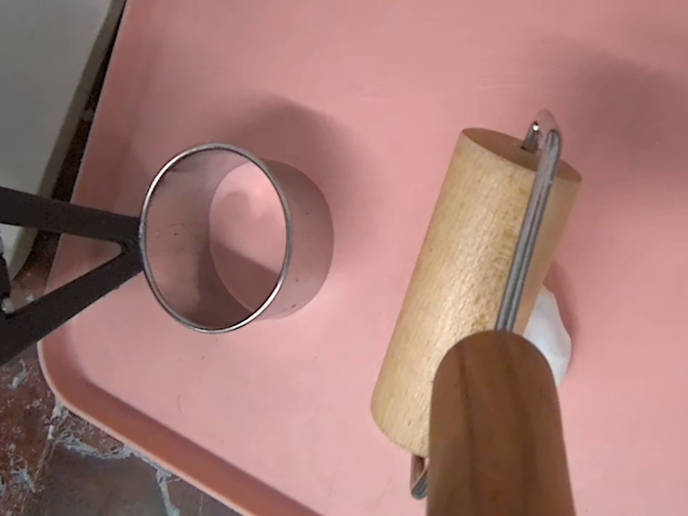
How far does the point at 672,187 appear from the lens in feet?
0.670

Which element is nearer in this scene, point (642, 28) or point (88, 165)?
point (642, 28)

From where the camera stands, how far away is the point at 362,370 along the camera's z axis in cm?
27.2

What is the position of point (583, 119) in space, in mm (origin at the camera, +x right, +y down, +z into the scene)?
(92, -50, 219)

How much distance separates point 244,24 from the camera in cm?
29.4

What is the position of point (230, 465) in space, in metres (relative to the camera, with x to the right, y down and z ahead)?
(-0.046, 0.086, 0.307)

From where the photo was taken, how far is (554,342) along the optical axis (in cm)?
21.9

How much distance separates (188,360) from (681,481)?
0.725ft

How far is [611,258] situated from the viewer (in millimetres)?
217

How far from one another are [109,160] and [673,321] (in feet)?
0.870

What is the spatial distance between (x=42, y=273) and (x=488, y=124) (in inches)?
9.60

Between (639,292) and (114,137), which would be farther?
(114,137)

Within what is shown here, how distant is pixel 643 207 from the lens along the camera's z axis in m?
0.210

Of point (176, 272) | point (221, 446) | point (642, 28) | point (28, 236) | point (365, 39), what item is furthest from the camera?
point (28, 236)

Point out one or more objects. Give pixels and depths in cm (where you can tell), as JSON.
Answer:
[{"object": "cutter", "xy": [234, 252], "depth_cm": 30.1}, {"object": "roller", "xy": [471, 288], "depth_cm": 17.0}, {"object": "dough", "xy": [548, 331]}]

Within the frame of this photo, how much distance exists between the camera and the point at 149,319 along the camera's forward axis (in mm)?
327

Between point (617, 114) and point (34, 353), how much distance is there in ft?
1.017

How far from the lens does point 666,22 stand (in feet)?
0.663
